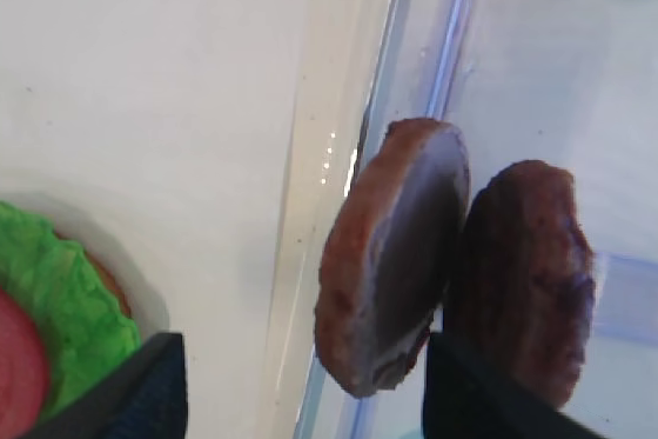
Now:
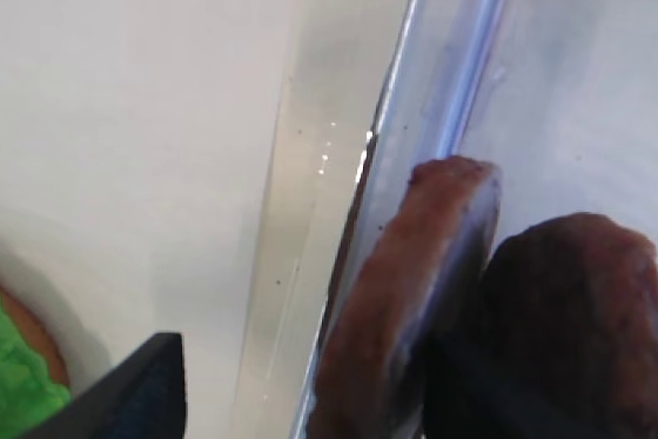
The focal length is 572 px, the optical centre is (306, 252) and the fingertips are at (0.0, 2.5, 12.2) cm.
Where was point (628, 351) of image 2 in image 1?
[542, 240]
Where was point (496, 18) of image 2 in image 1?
[463, 23]
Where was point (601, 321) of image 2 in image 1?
[527, 225]
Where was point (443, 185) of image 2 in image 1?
[407, 132]
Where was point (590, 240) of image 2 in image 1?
[524, 174]
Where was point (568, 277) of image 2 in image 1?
[512, 206]
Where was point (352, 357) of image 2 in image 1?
[343, 247]
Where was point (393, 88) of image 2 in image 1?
[382, 81]
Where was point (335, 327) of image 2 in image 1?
[332, 231]
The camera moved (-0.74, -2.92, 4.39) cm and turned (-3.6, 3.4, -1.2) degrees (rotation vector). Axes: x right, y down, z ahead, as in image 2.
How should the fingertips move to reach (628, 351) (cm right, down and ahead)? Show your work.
Same point in image 1: (542, 240)
Lens distortion: small
With the camera's turn undone = (542, 240) rotated by (3.6, -3.4, 1.2) degrees = (504, 209)
Disparity in y = 209 - 351 = -142 px
Pixels from centre = 209 - 252 = -43 px
Depth = (focal length * move down - pixels from centre * move ahead) / disparity = (572 * (-2.92) - (-43) * 4.39) / (-142) = (-1670.24 - (-188.77)) / (-142) = -1481.47 / (-142) = 10.4 cm
Right of the camera = (x - centre x) * depth / focal length = (628 - 306) * 10.4 / 572 = 5.9 cm
Down from the camera = (y - centre y) * depth / focal length = (351 - 252) * 10.4 / 572 = 1.8 cm
Offset = (right, down, depth) - fingertips = (5.9, 1.8, 10.4) - (0.0, 2.5, 12.2) = (5.9, -0.7, -1.8) cm
Is that point where the fingertips would close? no
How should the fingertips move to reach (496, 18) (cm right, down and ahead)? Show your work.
Same point in image 1: (463, 23)
Lens distortion: small
With the camera's turn undone = (463, 23) rotated by (3.6, -3.4, 1.2) degrees = (436, -13)
Disparity in x = 436 - 496 = -60 px
Pixels from centre = 436 - 306 = 130 px
Depth = (focal length * move right - pixels from centre * move ahead) / disparity = (572 * (-0.74) - 130 * 4.39) / (-60) = (-423.28 - 570.7) / (-60) = -993.98 / (-60) = 16.6 cm
Right of the camera = (x - centre x) * depth / focal length = (496 - 306) * 16.6 / 572 = 5.5 cm
Down from the camera = (y - centre y) * depth / focal length = (18 - 252) * 16.6 / 572 = -6.8 cm
Offset = (right, down, depth) - fingertips = (5.5, -6.8, 16.6) - (0.0, 2.5, 12.2) = (5.5, -9.3, 4.4) cm
Is that point where the fingertips would close? no
